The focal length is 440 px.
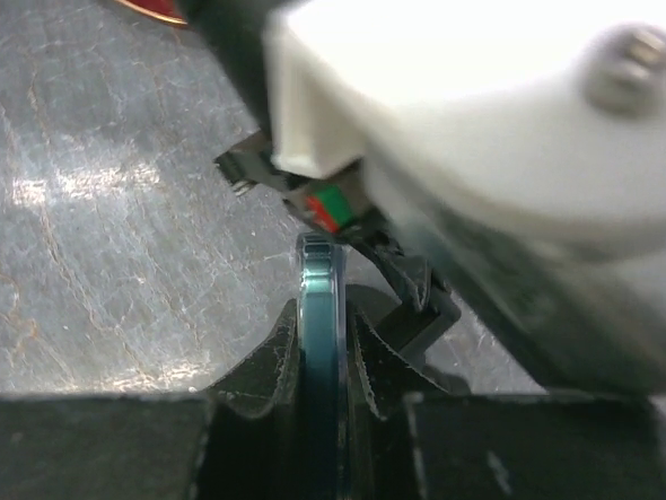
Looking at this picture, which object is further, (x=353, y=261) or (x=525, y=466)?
(x=353, y=261)

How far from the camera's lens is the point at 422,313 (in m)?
0.193

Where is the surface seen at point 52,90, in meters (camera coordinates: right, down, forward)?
(-0.224, -0.127, 0.349)

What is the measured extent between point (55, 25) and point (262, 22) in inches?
13.96

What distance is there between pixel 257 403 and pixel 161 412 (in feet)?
0.130

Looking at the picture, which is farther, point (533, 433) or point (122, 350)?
point (122, 350)

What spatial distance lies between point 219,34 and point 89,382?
1.075 feet

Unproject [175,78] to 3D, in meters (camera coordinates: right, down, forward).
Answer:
(-0.131, -0.142, 0.364)

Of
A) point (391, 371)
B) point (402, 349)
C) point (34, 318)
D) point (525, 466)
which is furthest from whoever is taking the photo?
point (34, 318)

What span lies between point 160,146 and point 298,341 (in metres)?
0.307

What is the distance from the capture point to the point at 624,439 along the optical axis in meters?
0.032

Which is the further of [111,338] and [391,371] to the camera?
[111,338]

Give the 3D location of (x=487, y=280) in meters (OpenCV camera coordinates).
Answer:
(0.017, 0.003, 0.048)

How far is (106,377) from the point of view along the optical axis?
1.129 ft

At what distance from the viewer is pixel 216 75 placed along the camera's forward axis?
370 millimetres

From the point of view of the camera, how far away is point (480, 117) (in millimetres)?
38

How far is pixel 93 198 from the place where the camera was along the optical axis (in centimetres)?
35.0

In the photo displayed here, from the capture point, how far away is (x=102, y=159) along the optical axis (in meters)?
0.352

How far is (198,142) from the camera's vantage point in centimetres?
36.5

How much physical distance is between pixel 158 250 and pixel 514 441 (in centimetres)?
35.8

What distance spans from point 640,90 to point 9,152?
0.419m

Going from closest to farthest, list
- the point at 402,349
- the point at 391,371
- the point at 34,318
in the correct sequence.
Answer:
the point at 391,371 < the point at 402,349 < the point at 34,318

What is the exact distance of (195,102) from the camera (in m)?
0.366
